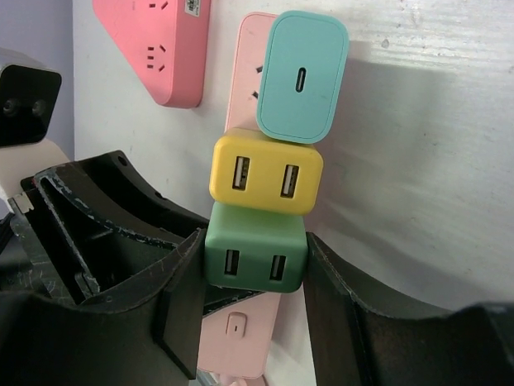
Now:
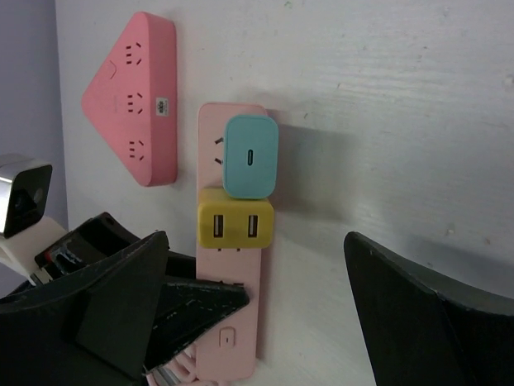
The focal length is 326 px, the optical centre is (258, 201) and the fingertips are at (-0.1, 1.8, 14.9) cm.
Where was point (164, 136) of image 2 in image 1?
[191, 43]
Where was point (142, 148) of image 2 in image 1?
[163, 55]
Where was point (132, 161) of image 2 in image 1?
[149, 73]
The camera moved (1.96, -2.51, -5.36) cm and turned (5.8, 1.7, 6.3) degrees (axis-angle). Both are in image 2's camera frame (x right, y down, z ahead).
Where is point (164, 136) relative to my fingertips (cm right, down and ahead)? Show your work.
Match in image 1: (191, 43)
Lens distortion: small
Corrected for the turn = (191, 43) rotated by (-5.8, -1.7, -6.3) degrees = (169, 89)
Parallax in y = 89 - 136 = -47 px
Pixels from centre = 89 - 201 = -112 px
Depth = (focal length · move down - pixels from centre · move ahead) / parallax = (326 · (-2.51) - (-112) · (-5.36)) / (-47) = (-818.26 - 600.32) / (-47) = -1418.58 / (-47) = 30.2 cm
Right of the camera = (x - centre x) · depth / focal length = (164 - 258) · 30.2 / 326 = -8.7 cm
Down from the camera = (y - centre y) · depth / focal length = (136 - 201) · 30.2 / 326 = -6.0 cm
Offset = (right, down, depth) - fingertips = (-8.7, -6.0, 30.2) - (-0.1, 1.8, 14.9) = (-8.6, -7.8, 15.3) cm
Between the fingers? no
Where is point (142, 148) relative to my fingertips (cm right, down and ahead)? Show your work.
Match in image 1: (163, 55)
Lens distortion: small
Corrected for the turn = (163, 55) rotated by (-5.8, -1.7, -6.3) degrees = (143, 103)
Parallax in y = 103 - 148 = -45 px
Pixels from centre = 103 - 201 = -98 px
Depth = (focal length · move down - pixels from centre · move ahead) / parallax = (326 · (-2.51) - (-98) · (-5.36)) / (-45) = (-818.26 - 525.28) / (-45) = -1343.54 / (-45) = 29.9 cm
Right of the camera = (x - centre x) · depth / focal length = (142 - 258) · 29.9 / 326 = -10.6 cm
Down from the camera = (y - centre y) · depth / focal length = (148 - 201) · 29.9 / 326 = -4.9 cm
Offset = (right, down, depth) - fingertips = (-10.6, -4.9, 29.9) - (-0.1, 1.8, 14.9) = (-10.5, -6.7, 15.0) cm
Between the fingers? no
